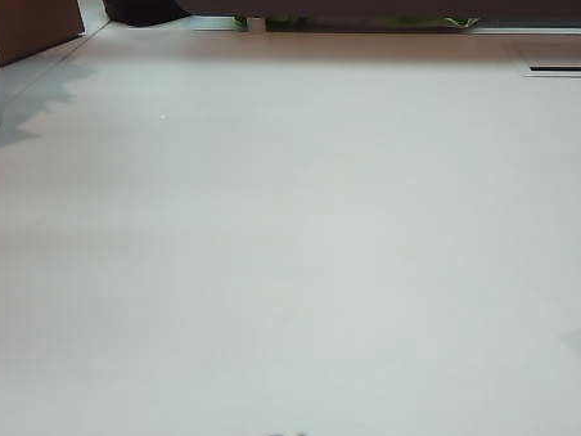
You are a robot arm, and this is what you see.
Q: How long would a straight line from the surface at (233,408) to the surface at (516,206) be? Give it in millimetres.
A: around 251 millimetres
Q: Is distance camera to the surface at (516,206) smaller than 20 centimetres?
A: no
